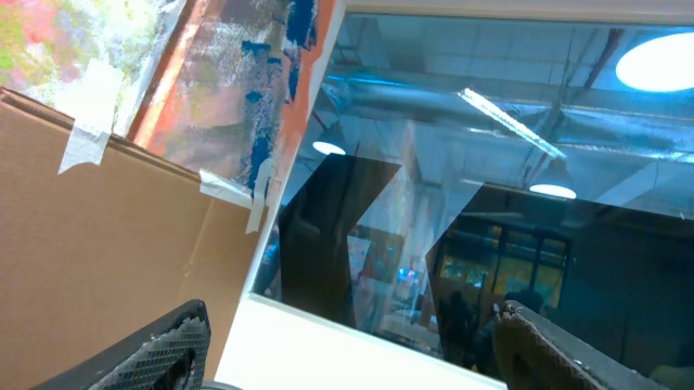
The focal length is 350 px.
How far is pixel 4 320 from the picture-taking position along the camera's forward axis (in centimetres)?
42.9

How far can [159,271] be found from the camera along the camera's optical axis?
24.90 inches

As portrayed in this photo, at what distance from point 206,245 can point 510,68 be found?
33.42 inches

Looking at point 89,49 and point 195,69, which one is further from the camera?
point 195,69

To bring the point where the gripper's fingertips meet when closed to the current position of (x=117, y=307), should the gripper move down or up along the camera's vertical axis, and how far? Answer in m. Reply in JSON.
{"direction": "down", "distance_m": 0.148}

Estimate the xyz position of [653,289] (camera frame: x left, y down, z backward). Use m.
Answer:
(-0.610, 0.190, -0.700)

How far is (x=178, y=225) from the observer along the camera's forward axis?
0.655 meters

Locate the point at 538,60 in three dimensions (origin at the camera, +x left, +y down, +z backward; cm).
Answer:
(-48.0, -34.5, -89.0)

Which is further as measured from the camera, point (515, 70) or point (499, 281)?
point (515, 70)

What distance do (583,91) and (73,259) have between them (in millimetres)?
1069

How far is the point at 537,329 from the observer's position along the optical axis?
7.4 centimetres

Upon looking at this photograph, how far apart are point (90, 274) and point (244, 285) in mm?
406

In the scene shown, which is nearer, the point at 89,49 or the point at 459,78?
the point at 89,49

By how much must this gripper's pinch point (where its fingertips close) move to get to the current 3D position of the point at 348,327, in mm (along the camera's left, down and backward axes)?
(2, 278, -733)

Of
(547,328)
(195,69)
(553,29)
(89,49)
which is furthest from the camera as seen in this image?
(553,29)

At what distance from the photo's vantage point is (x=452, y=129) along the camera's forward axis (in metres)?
0.889

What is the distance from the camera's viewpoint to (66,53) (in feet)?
1.449

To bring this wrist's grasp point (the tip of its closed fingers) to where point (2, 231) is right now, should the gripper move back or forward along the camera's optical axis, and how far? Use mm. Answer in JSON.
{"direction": "forward", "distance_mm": 314}

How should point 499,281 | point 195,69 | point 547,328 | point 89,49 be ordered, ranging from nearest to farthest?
point 547,328, point 89,49, point 195,69, point 499,281

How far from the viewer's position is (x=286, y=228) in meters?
0.940

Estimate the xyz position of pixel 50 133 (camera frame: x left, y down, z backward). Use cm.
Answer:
(37.3, -7.7, -43.4)

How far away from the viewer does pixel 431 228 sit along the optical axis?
83.7 centimetres

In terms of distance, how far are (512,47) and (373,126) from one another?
41.8 centimetres

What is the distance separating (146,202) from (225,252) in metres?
0.249

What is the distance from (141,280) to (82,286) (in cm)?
9.7

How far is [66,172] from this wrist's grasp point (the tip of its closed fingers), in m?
0.525

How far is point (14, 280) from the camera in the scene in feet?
1.408
